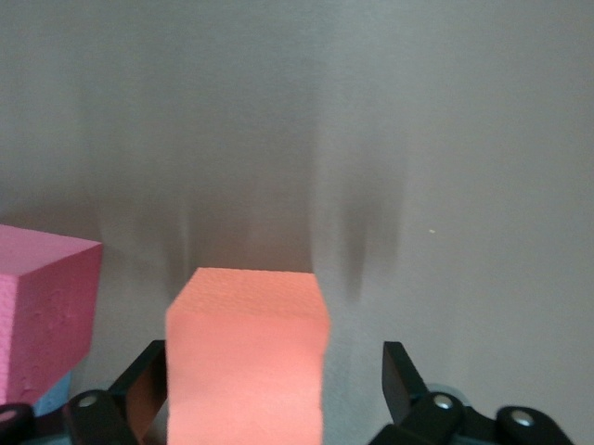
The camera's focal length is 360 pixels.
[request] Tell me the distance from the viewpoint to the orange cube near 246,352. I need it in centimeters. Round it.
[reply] 12
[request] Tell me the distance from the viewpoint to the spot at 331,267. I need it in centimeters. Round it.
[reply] 19
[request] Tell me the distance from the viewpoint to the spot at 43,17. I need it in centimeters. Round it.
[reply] 16
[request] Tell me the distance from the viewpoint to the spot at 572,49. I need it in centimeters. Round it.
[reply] 18
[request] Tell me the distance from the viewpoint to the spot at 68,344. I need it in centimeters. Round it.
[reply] 16
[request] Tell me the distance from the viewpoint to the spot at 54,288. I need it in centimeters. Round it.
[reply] 15
